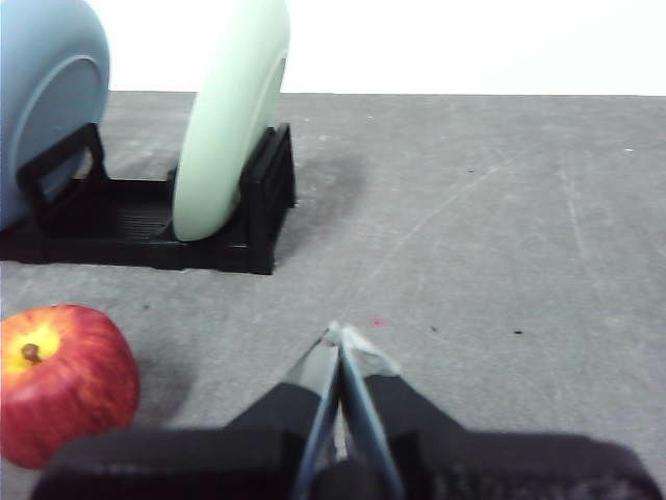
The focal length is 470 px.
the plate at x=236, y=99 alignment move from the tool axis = 6cm left and 5cm up.
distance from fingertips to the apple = 14cm.
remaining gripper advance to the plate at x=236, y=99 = 17cm.
